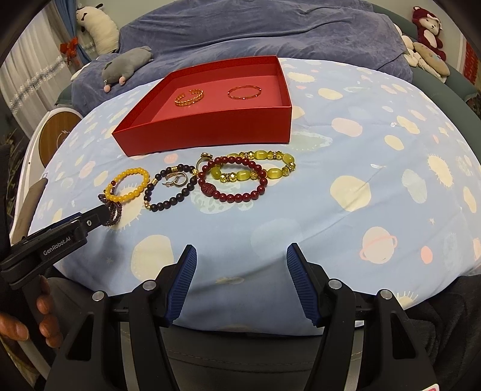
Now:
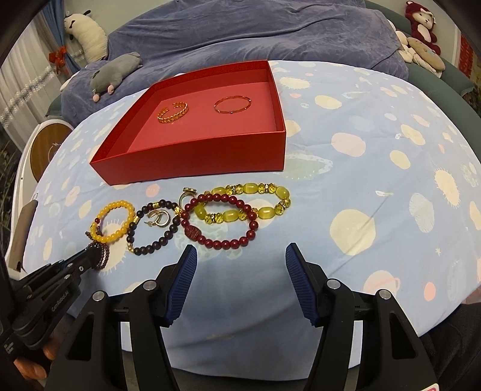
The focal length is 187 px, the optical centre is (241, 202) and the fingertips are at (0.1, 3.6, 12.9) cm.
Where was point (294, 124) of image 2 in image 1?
[299, 109]
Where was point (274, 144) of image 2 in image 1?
[281, 119]
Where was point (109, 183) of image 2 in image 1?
[128, 154]
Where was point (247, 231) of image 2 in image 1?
[257, 186]
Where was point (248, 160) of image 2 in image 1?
[259, 132]
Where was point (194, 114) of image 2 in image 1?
[209, 99]
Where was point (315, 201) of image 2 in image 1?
[316, 167]
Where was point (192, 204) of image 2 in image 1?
[209, 165]
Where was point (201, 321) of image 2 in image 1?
[212, 266]
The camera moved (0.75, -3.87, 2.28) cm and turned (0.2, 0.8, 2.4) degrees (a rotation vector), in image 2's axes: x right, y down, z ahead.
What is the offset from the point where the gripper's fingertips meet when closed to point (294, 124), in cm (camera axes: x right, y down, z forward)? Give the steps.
In image 1: (299, 109)
Lens distortion: too large to triangulate
Depth ≈ 22.5 cm
Right of the camera ≈ 7.0 cm
Down from the camera ≈ -10.3 cm
From the fingertips = (right, down, depth) − fingertips = (7.0, -10.3, 22.5) − (0.1, 3.6, 12.9) = (6.9, -13.9, 9.6) cm
Between the fingers? no
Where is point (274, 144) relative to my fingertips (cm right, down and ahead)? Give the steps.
In image 1: (281, 119)
Lens distortion: too large to triangulate
Depth ≈ 15.7 cm
Right of the camera ≈ 2.8 cm
Down from the camera ≈ -5.1 cm
From the fingertips = (right, down, depth) − fingertips = (2.8, -5.1, 15.7) − (0.1, 3.6, 12.9) = (2.7, -8.7, 2.8) cm
Between the fingers? no
